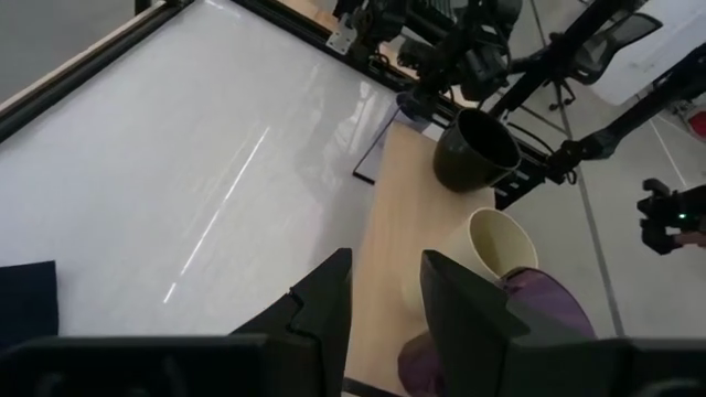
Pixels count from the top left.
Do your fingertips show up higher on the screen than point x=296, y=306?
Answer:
yes
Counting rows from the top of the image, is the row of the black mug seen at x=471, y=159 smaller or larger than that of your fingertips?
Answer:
smaller
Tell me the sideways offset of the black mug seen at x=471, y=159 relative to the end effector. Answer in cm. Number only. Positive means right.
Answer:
+13.2
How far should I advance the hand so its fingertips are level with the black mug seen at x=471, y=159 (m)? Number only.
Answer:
0.340
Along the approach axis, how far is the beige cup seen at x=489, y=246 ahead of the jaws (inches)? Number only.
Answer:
8.0
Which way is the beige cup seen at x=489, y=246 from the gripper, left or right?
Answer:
right
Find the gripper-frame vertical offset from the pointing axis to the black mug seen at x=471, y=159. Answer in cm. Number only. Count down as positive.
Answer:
+4.5
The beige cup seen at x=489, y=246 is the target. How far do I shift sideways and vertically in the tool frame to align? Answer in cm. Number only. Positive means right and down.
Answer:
(+11.3, +9.6)
